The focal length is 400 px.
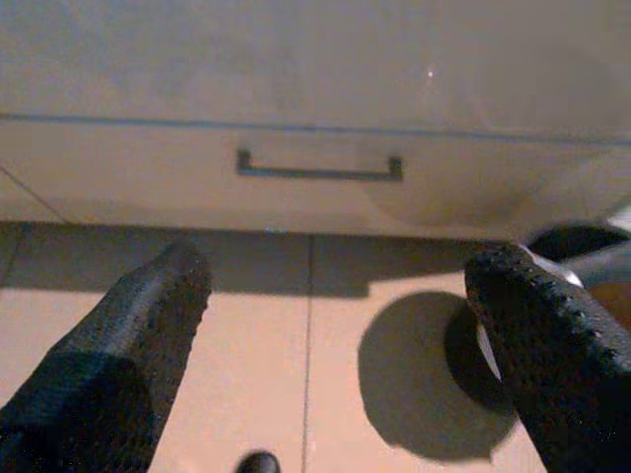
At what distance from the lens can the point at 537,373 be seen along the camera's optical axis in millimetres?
74

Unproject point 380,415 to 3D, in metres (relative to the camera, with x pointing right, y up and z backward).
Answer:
(0.104, -0.306, -0.645)

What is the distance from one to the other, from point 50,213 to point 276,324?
0.43 metres

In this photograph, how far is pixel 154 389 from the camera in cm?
6.9

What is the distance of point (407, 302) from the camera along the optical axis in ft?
2.36

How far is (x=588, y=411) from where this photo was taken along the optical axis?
0.198 feet

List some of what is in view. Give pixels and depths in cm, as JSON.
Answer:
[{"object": "bottom drawer handle", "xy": [317, 174], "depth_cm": 50.8}]

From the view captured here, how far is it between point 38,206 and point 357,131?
1.792 feet

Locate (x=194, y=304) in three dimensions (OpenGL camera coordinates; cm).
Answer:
(-2.7, -1.7, -8.8)

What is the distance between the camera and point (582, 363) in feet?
0.20

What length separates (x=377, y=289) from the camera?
73.2 cm

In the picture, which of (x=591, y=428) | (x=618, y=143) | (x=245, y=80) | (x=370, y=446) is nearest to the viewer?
(x=591, y=428)

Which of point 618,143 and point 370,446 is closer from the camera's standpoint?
point 618,143

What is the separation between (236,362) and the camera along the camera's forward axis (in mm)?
674

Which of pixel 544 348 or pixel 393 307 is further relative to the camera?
pixel 393 307

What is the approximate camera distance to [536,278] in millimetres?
77

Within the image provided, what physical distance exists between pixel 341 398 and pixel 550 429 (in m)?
0.63

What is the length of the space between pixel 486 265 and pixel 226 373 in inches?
25.66
